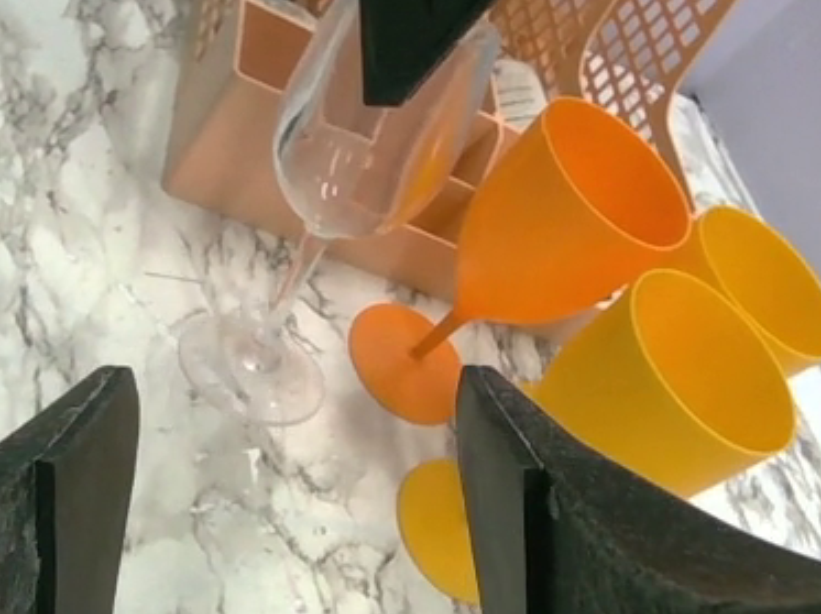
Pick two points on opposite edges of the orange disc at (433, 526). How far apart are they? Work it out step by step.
Actual size ≈ 6.2 cm
Endpoints: (423, 464), (445, 592)
Apparent size = √((445 - 423)² + (592 - 464)²) = 130 px
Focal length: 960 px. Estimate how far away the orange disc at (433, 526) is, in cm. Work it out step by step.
Distance from the camera = focal length × actual size / apparent size = 960 × 6.2 / 130 = 45.8 cm
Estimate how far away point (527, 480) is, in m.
0.095
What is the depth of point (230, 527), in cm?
40.5
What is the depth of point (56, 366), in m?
0.407
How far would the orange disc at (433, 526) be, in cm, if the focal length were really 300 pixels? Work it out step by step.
Distance from the camera = focal length × actual size / apparent size = 300 × 6.2 / 130 = 14.3 cm
